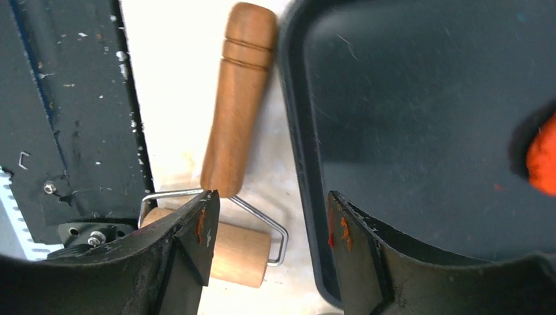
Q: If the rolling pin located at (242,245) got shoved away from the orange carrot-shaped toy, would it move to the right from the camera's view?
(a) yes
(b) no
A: (b) no
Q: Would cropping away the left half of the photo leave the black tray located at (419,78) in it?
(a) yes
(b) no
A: (a) yes
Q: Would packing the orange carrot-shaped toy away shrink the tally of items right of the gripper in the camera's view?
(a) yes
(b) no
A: (a) yes
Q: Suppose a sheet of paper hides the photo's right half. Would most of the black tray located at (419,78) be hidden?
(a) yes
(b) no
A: (a) yes
